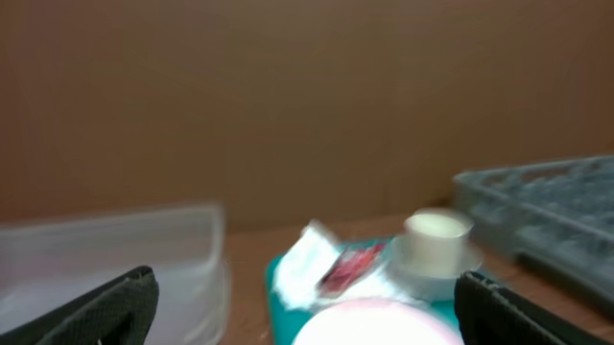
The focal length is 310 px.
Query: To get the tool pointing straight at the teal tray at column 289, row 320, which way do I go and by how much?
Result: left 23 millimeters, then down 253 millimeters
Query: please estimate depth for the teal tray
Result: ~376 millimeters
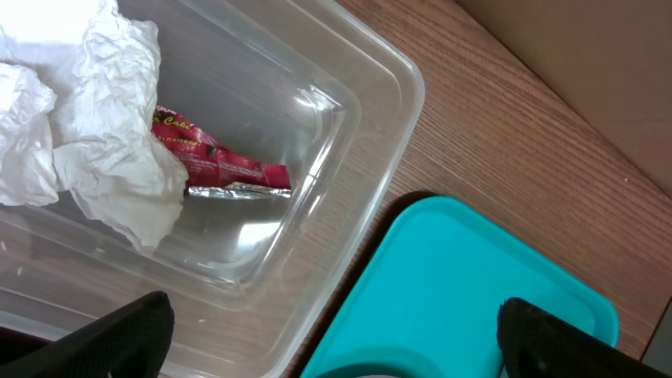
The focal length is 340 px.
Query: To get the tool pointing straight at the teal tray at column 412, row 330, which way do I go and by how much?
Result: right 69 millimeters, then down 179 millimeters
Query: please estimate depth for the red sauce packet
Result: ~217 millimeters
